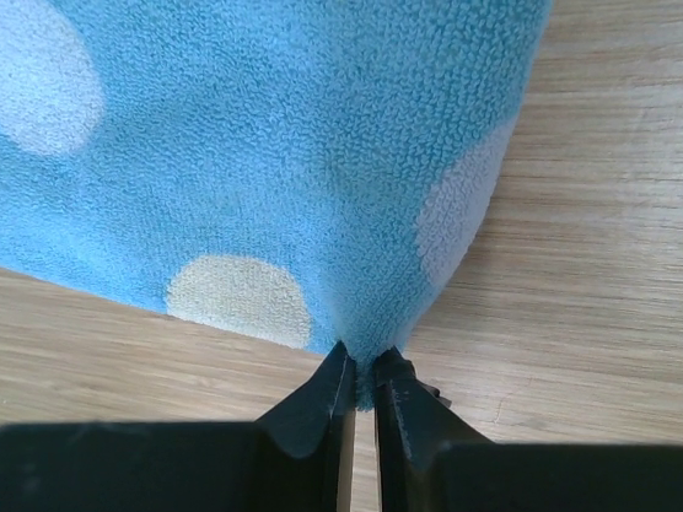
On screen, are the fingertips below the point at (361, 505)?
No

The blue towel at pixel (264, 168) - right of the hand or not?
No

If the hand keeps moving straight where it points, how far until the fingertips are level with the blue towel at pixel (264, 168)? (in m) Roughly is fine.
0.02m

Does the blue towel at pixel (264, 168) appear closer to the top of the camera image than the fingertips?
Yes

